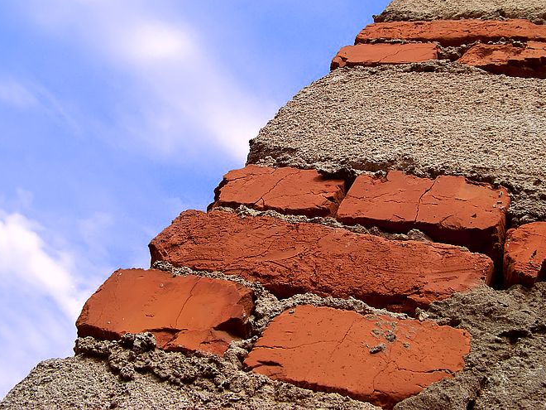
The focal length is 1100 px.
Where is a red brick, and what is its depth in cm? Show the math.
Location: (321, 260)
Opposite edges: (155, 238), (487, 280)
Span in the image = √((487 − 155)² + (280 − 238)²) = 335 px
True span ≈ 24.7 cm
Distance = focal length × true span ÷ span in the image = 1100 × 24.7 ÷ 335 = 81.1 cm
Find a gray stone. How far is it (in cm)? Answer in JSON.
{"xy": [444, 131], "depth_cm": 91.6}
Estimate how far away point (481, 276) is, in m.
0.782
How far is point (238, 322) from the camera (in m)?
0.764
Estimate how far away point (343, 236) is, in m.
0.826
